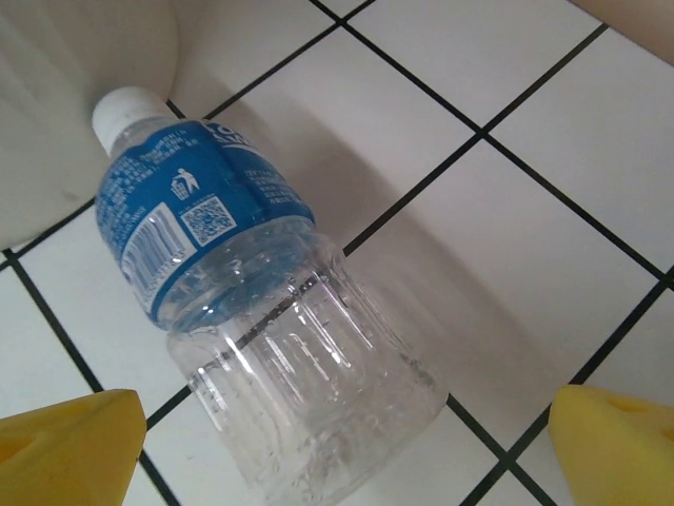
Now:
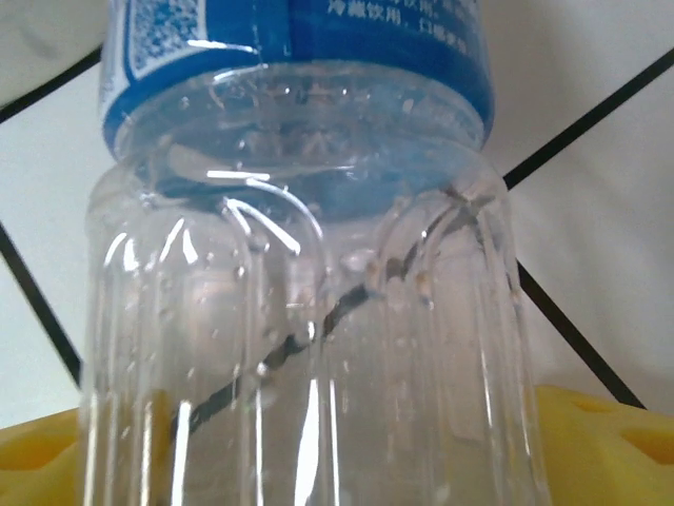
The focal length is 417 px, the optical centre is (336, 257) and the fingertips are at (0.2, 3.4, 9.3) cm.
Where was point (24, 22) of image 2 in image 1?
[61, 187]
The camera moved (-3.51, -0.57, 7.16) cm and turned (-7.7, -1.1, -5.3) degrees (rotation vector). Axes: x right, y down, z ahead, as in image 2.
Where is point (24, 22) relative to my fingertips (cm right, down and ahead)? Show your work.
Same point in image 1: (61, 187)
Lens distortion: small
With the camera's turn undone = (61, 187) rotated by (7.7, 1.1, 5.3) degrees = (73, 103)
Disparity in y = 103 - 22 = 81 px
Pixels from centre = 103 - 257 = -154 px
Depth = (focal length * move down - pixels from centre * move ahead) / disparity = (417 * (-0.57) - (-154) * 7.16) / 81 = (-237.69 - (-1102.64)) / 81 = 864.95 / 81 = 10.7 cm
Right of the camera = (x - centre x) * depth / focal length = (24 - 336) * 10.7 / 417 = -8.0 cm
Down from the camera = (y - centre y) * depth / focal length = (22 - 257) * 10.7 / 417 = -6.0 cm
From the fingertips = (right, down, depth) - fingertips = (-8.0, -6.0, 10.7) - (0.2, 3.4, 9.3) = (-8.2, -9.4, 1.4) cm
Between the fingers? no
